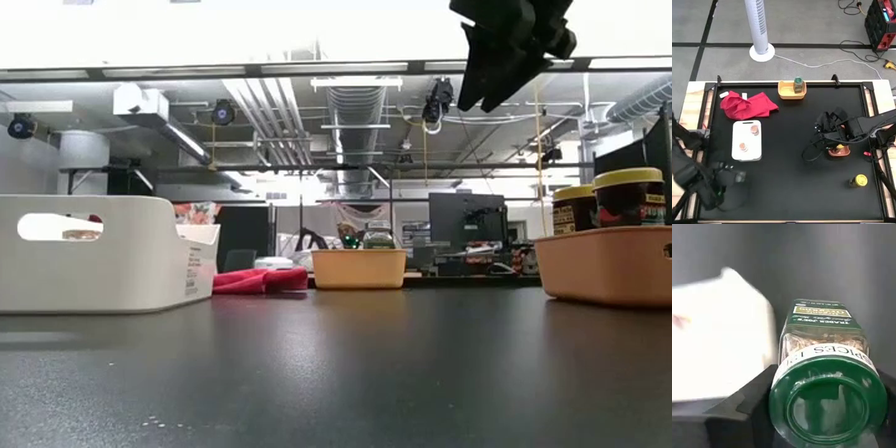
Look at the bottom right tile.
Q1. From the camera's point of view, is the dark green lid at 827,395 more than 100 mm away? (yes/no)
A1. no

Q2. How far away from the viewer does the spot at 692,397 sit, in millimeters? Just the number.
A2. 286

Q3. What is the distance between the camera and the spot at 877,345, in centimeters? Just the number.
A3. 27.3

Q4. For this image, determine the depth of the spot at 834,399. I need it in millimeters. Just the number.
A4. 70

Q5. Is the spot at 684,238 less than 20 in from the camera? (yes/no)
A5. yes

